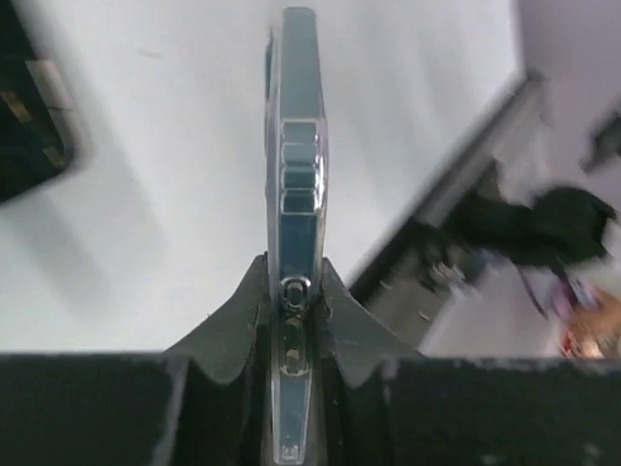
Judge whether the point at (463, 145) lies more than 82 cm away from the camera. No.
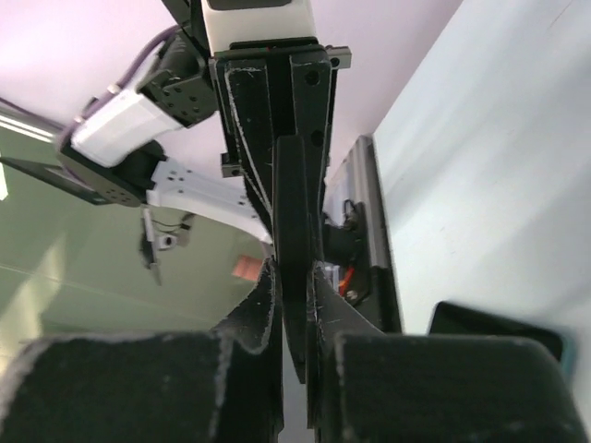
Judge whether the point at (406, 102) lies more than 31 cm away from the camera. Yes.
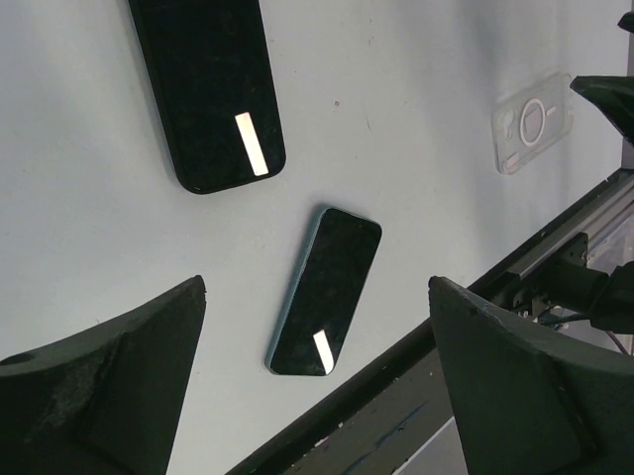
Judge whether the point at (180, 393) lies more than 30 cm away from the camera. No.
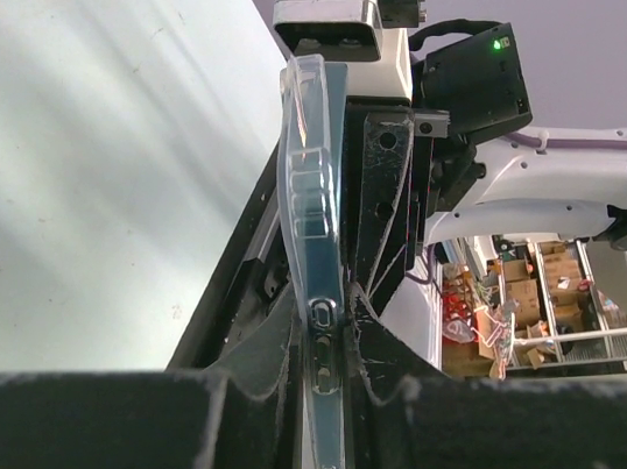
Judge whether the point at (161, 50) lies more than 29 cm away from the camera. Yes.
